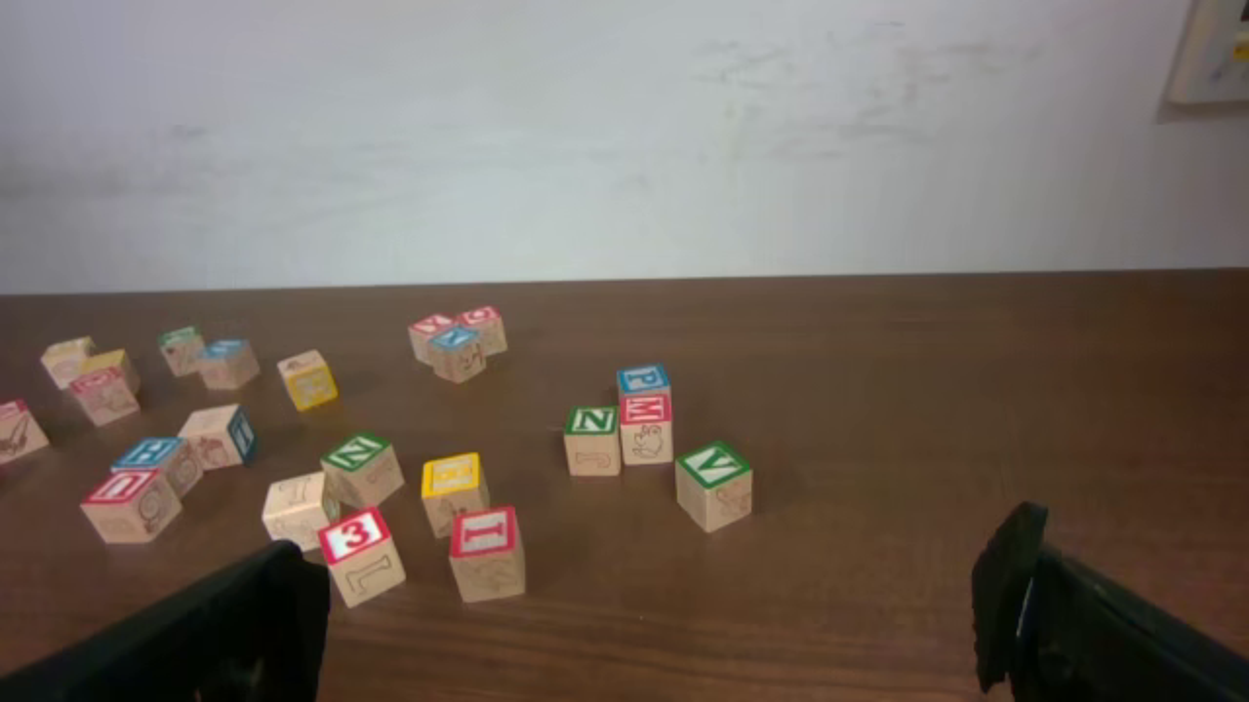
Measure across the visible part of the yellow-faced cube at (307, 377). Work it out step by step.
Physical size ≈ 4.0 cm
Edge pixels: (299, 356), (318, 405)
Size in pixels = √((318 − 299)² + (405 − 356)²) = 53 px
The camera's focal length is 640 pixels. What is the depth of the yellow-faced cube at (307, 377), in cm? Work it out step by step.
Distance from the camera = focal length × physical size / size in pixels = 640 × 4.0 / 53 = 48.3 cm
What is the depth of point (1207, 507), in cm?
31.7
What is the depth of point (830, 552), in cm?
31.3
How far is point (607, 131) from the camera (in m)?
0.569
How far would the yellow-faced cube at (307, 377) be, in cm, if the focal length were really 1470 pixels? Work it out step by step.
Distance from the camera = focal length × physical size / size in pixels = 1470 × 4.0 / 53 = 110.9 cm
